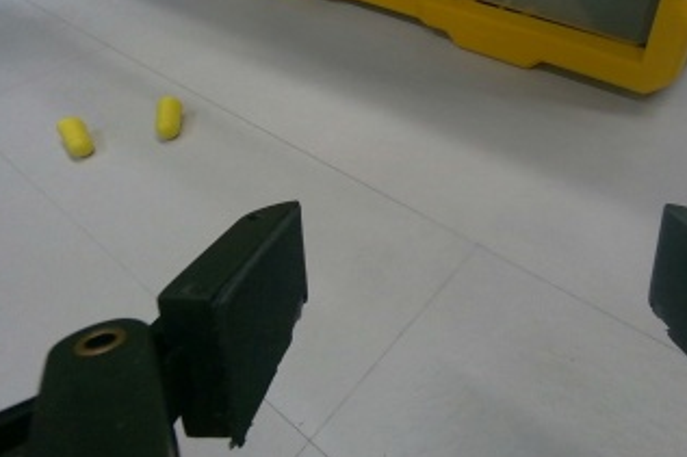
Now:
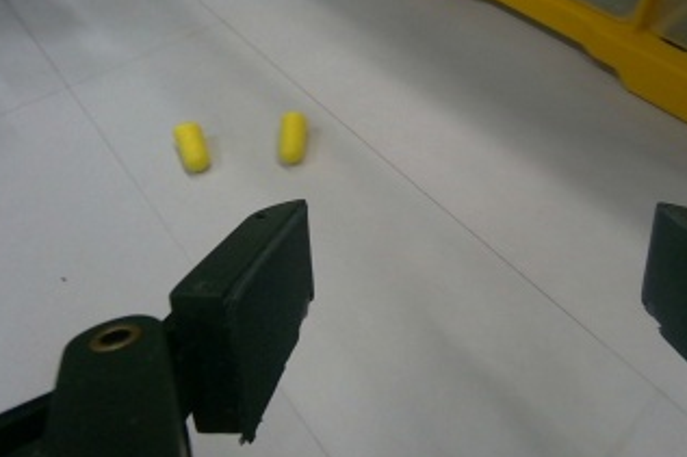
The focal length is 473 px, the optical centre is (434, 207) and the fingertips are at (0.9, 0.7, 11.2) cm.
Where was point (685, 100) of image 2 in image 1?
[502, 44]
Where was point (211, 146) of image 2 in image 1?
[95, 137]
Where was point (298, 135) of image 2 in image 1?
[173, 114]
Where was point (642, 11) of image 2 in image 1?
out of view
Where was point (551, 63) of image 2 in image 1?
[397, 38]
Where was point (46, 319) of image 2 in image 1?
out of view
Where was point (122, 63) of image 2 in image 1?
[9, 88]
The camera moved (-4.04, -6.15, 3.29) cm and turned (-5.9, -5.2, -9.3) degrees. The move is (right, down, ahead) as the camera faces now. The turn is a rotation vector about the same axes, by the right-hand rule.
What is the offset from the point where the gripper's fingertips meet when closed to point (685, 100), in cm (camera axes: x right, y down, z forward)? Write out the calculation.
In image 1: (502, 44)
Lens distortion: small
Corrected for the turn = (502, 44) rotated by (5.9, 5.2, 9.3) degrees = (582, 1)
Parallax in x = 582 - 685 = -103 px
Pixels from centre = 582 - 434 = 148 px
Depth = (focal length · move right - pixels from centre · move ahead) / parallax = (473 · (-4.04) - 148 · 3.29) / (-103) = (-1910.92 - 486.92) / (-103) = -2397.84 / (-103) = 23.3 cm
Right of the camera = (x - centre x) · depth / focal length = (685 - 434) · 23.3 / 473 = 12.4 cm
Down from the camera = (y - centre y) · depth / focal length = (100 - 207) · 23.3 / 473 = -5.3 cm
From the fingertips = (right, down, depth) - fingertips = (12.4, -5.3, 23.3) - (0.9, 0.7, 11.2) = (11.5, -6.0, 12.1) cm
Would closing now pinch that exact spot? no
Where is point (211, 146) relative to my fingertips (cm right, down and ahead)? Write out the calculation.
In image 1: (95, 137)
Lens distortion: small
Corrected for the turn = (95, 137) rotated by (5.9, 5.2, 9.3) degrees = (167, 43)
Parallax in y = 43 - 146 = -103 px
Pixels from centre = 43 - 207 = -164 px
Depth = (focal length · move down - pixels from centre · move ahead) / parallax = (473 · (-6.15) - (-164) · 3.29) / (-103) = (-2908.95 - (-539.56)) / (-103) = -2369.39 / (-103) = 23.0 cm
Right of the camera = (x - centre x) · depth / focal length = (211 - 434) · 23.0 / 473 = -10.8 cm
Down from the camera = (y - centre y) · depth / focal length = (146 - 207) · 23.0 / 473 = -3.0 cm
From the fingertips = (right, down, depth) - fingertips = (-10.8, -3.0, 23.0) - (0.9, 0.7, 11.2) = (-11.7, -3.7, 11.8) cm
Would closing now pinch that exact spot? no
